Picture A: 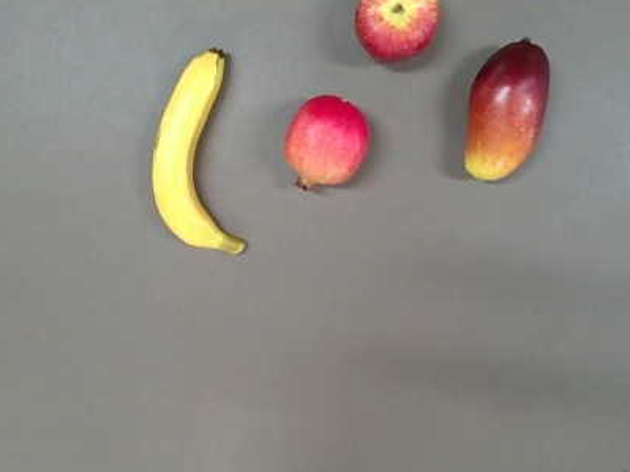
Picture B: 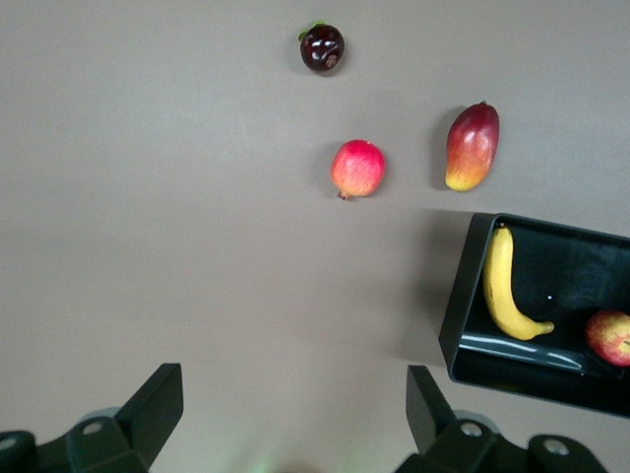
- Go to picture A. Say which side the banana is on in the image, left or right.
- Left
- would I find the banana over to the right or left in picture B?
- Right
